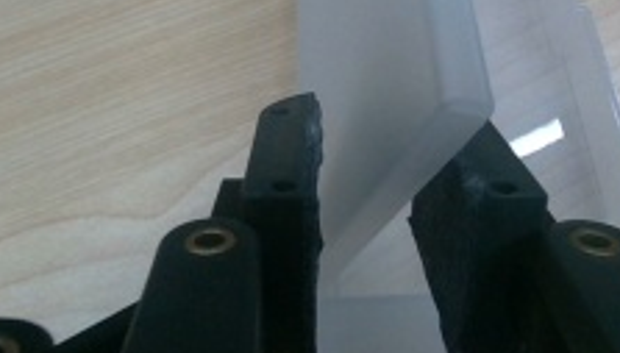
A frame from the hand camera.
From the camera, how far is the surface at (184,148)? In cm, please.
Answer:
17.3
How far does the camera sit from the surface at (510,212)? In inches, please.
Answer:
3.0
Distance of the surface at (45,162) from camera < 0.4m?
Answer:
yes
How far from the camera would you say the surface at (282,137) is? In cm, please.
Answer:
9.3
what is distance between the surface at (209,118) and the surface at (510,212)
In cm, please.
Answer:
11.6
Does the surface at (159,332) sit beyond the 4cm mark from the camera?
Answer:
yes
